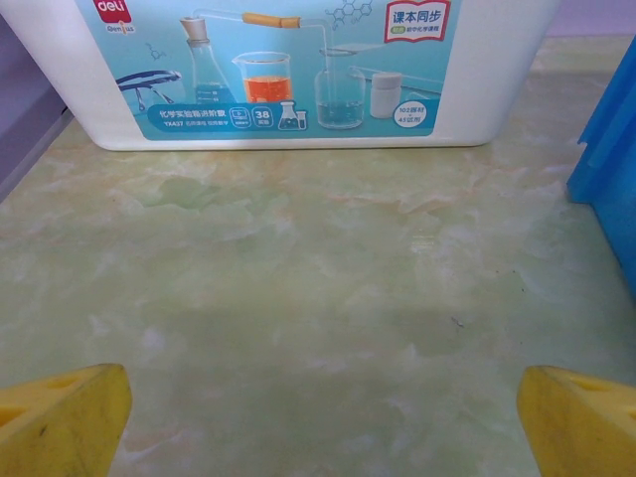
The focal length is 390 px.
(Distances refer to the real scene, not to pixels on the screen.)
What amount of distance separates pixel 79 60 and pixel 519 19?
22.6cm

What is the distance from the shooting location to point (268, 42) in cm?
19.6

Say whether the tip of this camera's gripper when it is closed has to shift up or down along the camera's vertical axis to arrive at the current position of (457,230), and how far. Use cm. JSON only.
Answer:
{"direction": "up", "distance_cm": 3.4}

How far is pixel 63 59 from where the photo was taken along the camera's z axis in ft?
0.688

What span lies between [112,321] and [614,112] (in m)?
0.253

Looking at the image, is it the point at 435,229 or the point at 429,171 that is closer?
the point at 435,229

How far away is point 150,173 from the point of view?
0.254 m

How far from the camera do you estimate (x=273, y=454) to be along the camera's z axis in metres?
0.144

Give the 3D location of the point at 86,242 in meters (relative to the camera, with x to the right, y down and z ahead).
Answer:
(-0.129, 0.003, 0.217)

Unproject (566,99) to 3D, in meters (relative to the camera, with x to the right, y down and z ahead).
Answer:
(0.183, -0.102, 0.284)

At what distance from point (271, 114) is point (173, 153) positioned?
3.19 inches

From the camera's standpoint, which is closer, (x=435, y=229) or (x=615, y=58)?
(x=435, y=229)

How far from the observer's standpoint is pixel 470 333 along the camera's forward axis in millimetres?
171

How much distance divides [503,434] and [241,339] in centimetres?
11.1

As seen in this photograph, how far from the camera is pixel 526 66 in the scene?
8.09 inches

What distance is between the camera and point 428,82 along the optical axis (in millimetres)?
211

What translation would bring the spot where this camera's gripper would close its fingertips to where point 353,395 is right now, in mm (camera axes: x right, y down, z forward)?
(13, 33, 61)

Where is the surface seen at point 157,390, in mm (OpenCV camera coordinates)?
(-67, 63, 162)

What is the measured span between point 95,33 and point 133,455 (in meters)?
0.198

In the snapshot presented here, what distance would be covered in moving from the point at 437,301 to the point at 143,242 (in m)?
0.158

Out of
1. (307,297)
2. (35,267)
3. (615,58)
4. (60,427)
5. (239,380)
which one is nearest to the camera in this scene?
(60,427)

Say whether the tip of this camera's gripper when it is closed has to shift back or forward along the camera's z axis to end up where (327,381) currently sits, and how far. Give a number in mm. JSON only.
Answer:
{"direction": "forward", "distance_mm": 65}

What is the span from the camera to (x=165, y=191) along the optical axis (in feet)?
0.794

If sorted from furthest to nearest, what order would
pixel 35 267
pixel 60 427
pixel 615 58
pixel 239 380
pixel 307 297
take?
pixel 615 58, pixel 35 267, pixel 307 297, pixel 239 380, pixel 60 427

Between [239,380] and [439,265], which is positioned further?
[439,265]

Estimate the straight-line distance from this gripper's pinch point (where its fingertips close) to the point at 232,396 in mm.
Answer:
81

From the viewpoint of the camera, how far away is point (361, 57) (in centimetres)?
20.1
